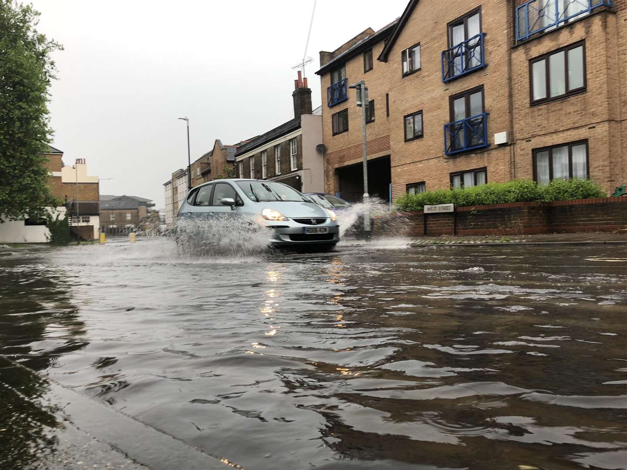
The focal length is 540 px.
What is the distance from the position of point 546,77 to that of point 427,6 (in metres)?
7.83

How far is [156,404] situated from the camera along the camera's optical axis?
6.57 ft

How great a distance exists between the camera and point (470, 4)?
835 inches

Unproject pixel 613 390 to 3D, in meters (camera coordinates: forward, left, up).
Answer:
(1.99, -1.12, -0.58)

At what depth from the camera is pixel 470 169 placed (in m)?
21.4

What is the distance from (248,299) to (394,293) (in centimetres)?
132

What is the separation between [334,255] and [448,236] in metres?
7.69

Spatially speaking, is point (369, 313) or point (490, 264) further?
point (490, 264)

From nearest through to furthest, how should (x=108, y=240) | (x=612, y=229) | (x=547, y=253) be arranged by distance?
(x=547, y=253), (x=612, y=229), (x=108, y=240)

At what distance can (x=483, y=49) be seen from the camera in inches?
812

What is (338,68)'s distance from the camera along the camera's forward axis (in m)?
31.9

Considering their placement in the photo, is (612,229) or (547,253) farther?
(612,229)

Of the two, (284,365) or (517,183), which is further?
(517,183)

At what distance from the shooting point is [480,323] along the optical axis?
11.0 feet

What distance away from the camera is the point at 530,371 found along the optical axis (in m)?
2.29

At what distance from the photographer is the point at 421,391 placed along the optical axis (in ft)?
6.79

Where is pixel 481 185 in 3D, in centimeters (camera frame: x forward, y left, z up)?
(1809, -566, 168)

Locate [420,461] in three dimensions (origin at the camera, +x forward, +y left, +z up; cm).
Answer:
(147, -29, -62)

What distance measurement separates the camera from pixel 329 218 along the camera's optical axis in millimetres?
11031

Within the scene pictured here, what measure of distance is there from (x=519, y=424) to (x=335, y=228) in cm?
933

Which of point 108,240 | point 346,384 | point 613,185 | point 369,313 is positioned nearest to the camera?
point 346,384

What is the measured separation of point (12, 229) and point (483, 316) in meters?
52.0

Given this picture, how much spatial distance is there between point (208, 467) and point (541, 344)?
194 centimetres
